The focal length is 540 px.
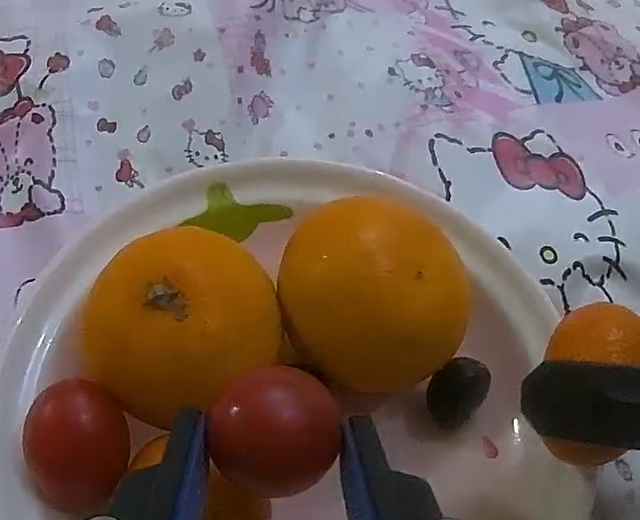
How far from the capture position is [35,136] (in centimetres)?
19.9

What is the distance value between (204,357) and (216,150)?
10.3cm

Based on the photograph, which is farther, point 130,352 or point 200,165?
point 200,165

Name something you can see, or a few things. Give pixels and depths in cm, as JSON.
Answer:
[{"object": "plate", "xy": [24, 346], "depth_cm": 15.4}]

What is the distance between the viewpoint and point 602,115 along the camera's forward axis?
25.8cm

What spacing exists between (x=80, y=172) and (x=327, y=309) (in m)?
0.117

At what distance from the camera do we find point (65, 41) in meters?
0.223

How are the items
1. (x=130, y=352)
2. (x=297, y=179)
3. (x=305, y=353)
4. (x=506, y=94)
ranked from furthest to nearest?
(x=506, y=94) → (x=297, y=179) → (x=305, y=353) → (x=130, y=352)

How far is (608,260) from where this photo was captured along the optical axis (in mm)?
212

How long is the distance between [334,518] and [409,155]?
0.489ft

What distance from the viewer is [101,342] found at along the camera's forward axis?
0.139m

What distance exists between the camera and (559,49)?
0.923ft

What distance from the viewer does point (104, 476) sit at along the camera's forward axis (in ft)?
0.430

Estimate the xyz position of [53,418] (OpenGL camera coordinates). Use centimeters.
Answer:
(-7.2, -4.3, -12.9)

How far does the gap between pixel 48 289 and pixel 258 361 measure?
0.254 ft

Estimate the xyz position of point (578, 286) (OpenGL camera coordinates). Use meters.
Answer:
(0.108, -0.010, -0.207)

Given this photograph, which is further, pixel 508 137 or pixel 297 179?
pixel 508 137

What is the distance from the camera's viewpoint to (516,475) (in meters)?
0.168
